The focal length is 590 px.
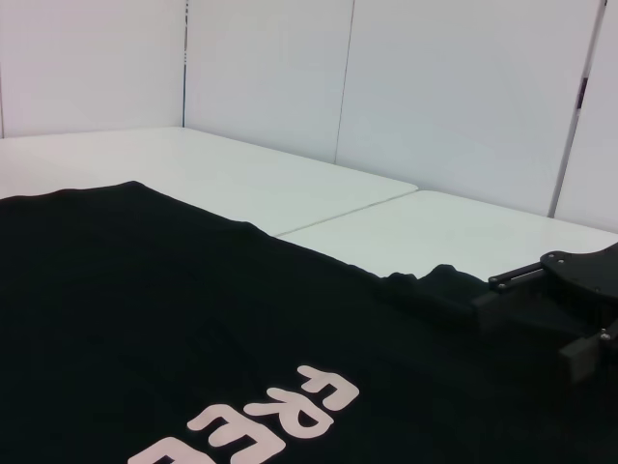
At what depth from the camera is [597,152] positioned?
0.832m

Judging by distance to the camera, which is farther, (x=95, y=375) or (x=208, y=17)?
(x=208, y=17)

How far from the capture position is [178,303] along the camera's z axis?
0.474 meters

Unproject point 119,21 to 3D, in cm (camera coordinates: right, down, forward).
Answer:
(-33.1, -38.8, 107.5)

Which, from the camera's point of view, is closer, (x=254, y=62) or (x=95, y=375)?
(x=95, y=375)

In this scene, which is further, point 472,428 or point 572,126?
point 572,126

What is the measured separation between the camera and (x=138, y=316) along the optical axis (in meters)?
0.446

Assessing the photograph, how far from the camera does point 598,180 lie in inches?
32.99

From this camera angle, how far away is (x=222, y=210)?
29.16 inches

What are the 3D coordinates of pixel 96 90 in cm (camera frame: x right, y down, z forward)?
(-37.4, -26.5, 107.8)

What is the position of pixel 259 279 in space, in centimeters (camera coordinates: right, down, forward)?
(-3.9, 4.0, 53.5)

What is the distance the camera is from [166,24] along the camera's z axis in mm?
1155

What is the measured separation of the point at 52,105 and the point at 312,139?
456mm

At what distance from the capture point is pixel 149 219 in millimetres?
658

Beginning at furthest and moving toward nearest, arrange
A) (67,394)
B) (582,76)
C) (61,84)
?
1. (61,84)
2. (582,76)
3. (67,394)

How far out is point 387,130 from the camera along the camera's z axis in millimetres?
1003

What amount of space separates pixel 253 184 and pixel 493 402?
1.841 ft

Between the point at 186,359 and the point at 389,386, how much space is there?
13.7 cm

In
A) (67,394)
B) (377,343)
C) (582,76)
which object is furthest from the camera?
(582,76)

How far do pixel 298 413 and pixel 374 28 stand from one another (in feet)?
2.538

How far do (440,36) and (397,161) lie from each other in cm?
20.9

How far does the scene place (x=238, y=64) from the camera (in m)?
1.146

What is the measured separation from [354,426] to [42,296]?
0.266 metres
